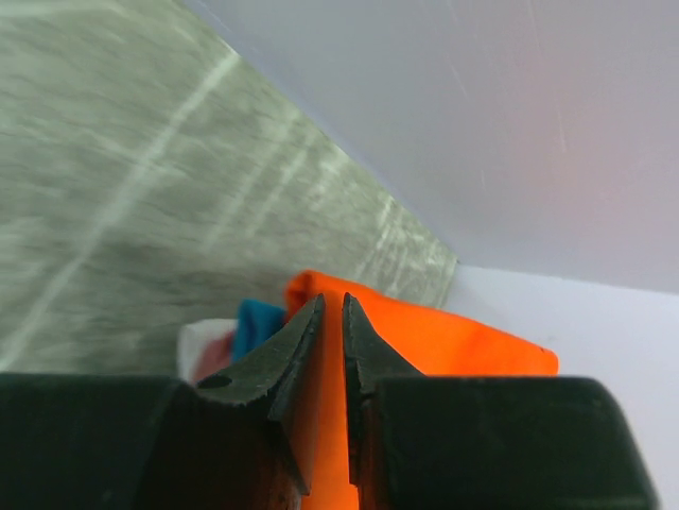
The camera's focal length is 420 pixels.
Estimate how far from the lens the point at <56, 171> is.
Depth: 14 centimetres.
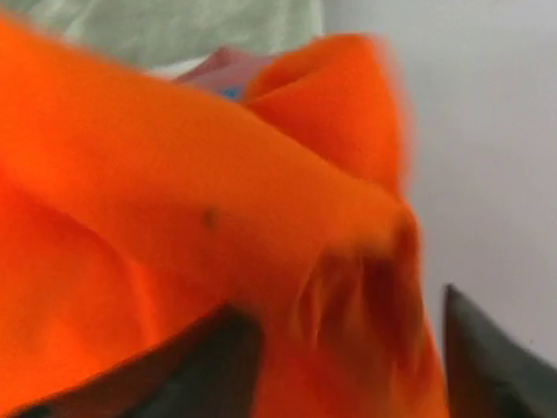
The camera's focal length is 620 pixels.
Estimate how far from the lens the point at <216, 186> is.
Depth: 14 centimetres.
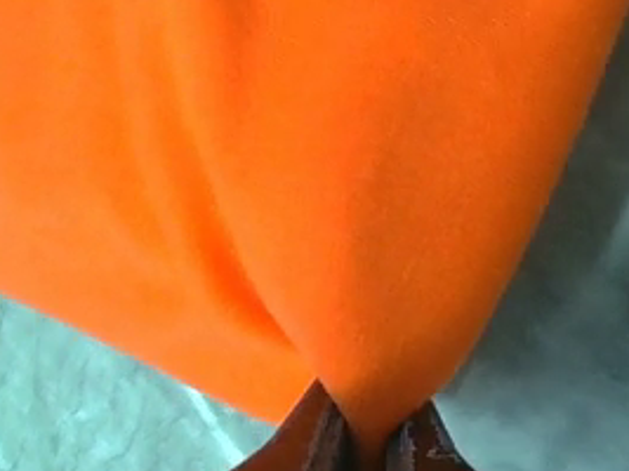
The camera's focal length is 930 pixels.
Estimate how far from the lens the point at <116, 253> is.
Depth: 19 centimetres.
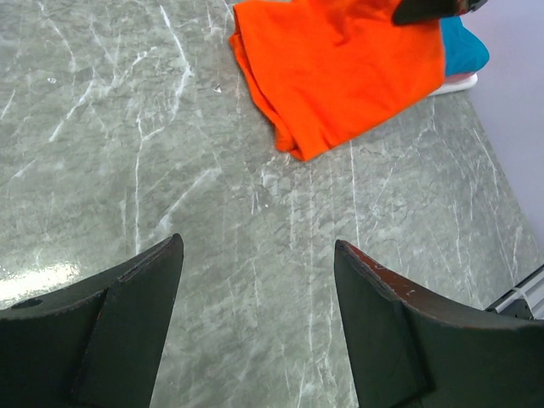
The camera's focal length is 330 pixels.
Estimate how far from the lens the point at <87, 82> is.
Depth: 34 centimetres.
